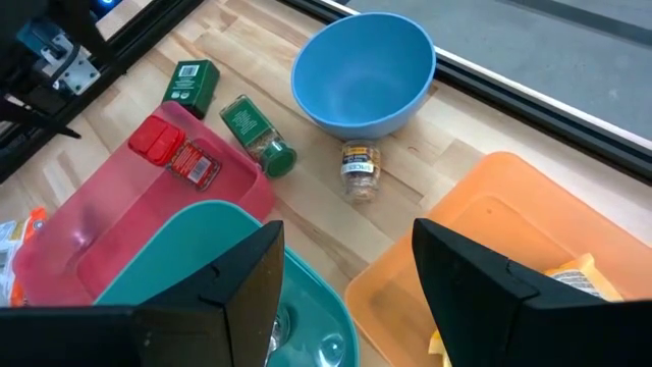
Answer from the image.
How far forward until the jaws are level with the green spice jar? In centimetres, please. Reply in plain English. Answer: Still 27.8 centimetres.
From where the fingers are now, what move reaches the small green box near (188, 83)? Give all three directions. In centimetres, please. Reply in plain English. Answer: It's 20.1 centimetres to the left, 2.3 centimetres up and 38.4 centimetres forward.
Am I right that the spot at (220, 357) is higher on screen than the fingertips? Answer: No.
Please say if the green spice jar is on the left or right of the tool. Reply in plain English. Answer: From what I can see, left.
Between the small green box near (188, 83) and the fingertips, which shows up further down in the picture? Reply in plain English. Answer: The fingertips are further down in the picture.
